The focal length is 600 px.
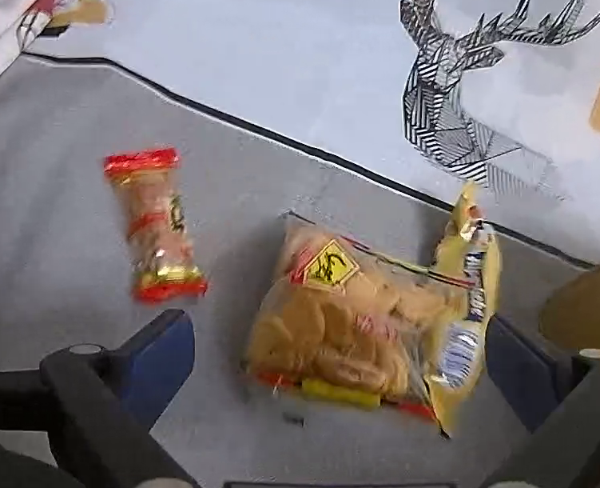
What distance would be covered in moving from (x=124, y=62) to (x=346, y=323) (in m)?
0.194

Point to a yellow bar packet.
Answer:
(478,282)

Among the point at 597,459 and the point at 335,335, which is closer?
the point at 597,459

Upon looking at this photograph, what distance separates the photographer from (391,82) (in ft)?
1.153

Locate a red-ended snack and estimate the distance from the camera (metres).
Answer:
(156,223), 0.231 metres

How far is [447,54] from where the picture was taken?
37.1 cm

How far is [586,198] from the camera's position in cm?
36.3

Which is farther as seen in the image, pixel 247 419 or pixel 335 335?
pixel 247 419

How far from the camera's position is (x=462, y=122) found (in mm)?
358

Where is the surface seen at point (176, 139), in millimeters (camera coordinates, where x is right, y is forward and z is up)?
(-57, 268, 47)

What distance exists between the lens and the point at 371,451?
8.95 inches

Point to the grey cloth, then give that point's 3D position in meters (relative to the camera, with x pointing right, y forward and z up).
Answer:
[39,284], at (-0.099, 0.211, -0.017)

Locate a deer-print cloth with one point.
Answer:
(439, 4)

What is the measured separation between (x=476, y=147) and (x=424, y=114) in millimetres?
38

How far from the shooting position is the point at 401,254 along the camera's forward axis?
0.281 meters

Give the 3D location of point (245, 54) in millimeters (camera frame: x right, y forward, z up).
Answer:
(-31, 317, 104)

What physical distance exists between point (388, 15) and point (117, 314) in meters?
0.257

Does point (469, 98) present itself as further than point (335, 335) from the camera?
Yes

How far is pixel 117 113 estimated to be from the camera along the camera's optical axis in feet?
0.863

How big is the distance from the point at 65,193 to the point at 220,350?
9.1cm

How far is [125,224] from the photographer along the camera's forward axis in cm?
23.7
